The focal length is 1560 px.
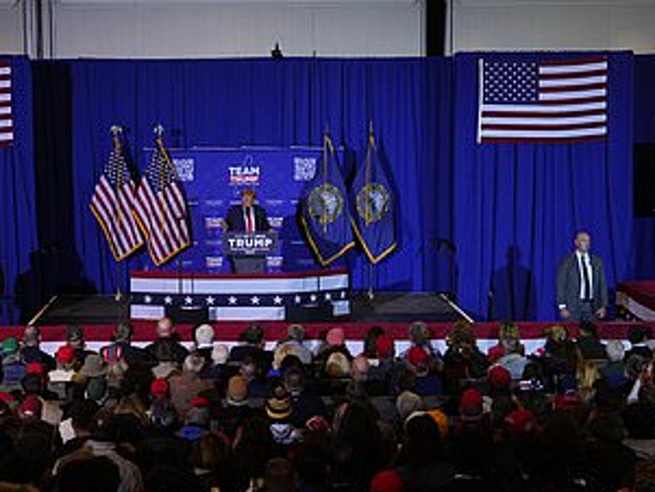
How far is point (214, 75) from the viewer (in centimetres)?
2142

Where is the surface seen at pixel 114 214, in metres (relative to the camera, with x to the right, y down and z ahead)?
(-2.82, -0.42, 20.50)

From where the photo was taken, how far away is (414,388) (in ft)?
34.8

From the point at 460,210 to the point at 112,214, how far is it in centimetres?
457

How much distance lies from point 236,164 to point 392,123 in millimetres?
2352

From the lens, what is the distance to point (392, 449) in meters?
8.05

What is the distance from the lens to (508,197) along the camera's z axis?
67.2ft

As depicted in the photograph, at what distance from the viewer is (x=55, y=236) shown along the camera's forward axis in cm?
2147

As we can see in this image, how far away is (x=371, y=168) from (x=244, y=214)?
2.50m

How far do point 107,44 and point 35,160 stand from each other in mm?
1988

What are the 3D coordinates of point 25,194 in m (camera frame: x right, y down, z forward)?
(-3.90, -0.66, 19.95)

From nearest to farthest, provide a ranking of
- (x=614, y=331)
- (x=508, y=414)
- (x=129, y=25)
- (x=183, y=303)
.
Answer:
1. (x=508, y=414)
2. (x=614, y=331)
3. (x=183, y=303)
4. (x=129, y=25)

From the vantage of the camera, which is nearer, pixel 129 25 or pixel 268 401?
pixel 268 401

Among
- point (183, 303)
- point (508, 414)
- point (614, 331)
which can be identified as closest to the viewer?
point (508, 414)

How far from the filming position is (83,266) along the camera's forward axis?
21533 mm

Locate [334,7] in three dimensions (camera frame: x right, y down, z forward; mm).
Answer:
(86, -3330, 22005)

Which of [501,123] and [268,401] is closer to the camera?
[268,401]

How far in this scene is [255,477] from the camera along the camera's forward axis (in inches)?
288

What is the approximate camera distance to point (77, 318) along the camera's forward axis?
1922cm

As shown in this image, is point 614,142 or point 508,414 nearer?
point 508,414

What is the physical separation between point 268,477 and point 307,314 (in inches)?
467

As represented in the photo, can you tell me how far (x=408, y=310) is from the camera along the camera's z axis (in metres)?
20.0

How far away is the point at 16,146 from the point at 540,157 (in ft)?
22.1
